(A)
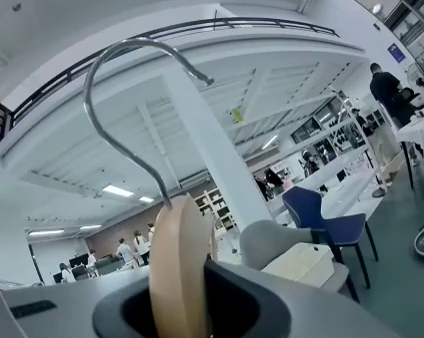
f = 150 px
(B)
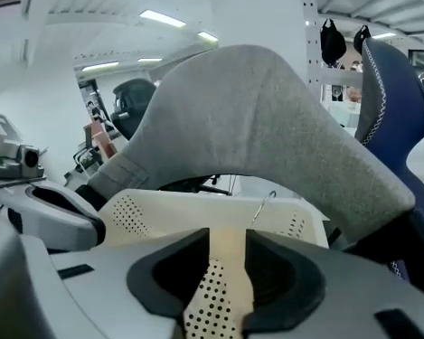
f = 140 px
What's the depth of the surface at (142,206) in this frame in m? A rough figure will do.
0.3
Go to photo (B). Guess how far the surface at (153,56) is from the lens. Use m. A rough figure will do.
4.1
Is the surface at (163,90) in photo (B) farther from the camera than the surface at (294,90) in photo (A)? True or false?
false
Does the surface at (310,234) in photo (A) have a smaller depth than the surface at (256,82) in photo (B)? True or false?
false
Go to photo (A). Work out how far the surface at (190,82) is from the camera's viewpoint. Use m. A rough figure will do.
1.3
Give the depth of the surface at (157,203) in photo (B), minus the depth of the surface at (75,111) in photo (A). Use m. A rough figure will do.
-0.9
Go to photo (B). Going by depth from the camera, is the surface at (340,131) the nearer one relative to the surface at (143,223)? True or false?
true
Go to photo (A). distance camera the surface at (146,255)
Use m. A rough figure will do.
4.2
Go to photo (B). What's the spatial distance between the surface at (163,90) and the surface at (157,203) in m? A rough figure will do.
0.2
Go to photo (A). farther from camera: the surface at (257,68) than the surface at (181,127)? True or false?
false
